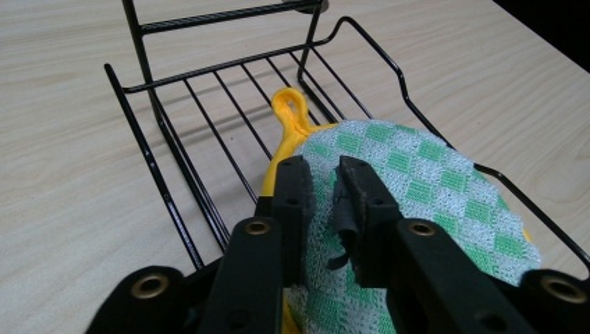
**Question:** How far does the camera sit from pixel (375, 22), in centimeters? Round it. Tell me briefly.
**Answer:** 30 cm from the camera.

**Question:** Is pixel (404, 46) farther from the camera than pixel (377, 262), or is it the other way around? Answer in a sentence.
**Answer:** That's pixel (404, 46).

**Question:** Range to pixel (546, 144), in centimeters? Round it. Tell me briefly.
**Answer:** Roughly 25 cm from the viewpoint.

